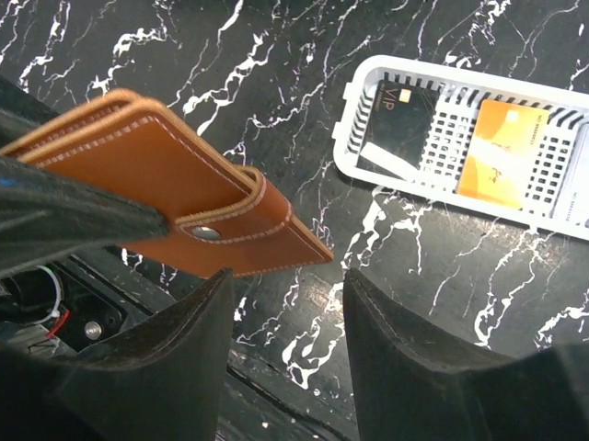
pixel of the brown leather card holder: (168, 193)
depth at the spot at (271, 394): 40.9cm
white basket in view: True
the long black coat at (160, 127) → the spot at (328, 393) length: Not in this picture
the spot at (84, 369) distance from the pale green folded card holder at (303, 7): Not in the image
